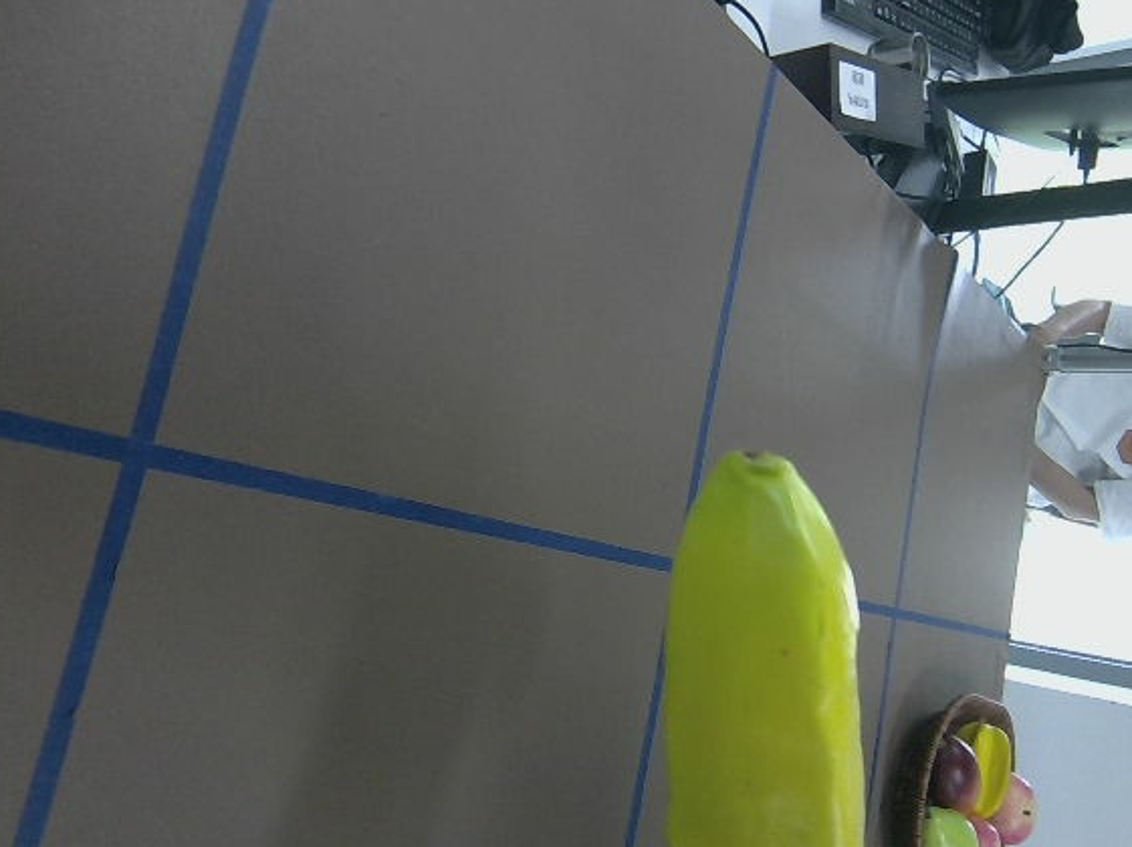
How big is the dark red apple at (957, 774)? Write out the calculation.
True span: about 7.1 cm
Edge pixels: (948, 808), (966, 744)
Span in the image = sqrt((966 - 948)^2 + (808 - 744)^2) = 66 px
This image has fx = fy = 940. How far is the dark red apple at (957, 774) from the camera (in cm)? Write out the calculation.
Depth = focal length * true span / span in the image = 940 * 7.1 / 66 = 101.1 cm
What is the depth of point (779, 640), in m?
0.125
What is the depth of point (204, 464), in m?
0.400
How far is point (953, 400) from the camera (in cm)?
105.3
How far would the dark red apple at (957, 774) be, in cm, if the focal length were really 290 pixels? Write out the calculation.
Depth = focal length * true span / span in the image = 290 * 7.1 / 66 = 31.2 cm
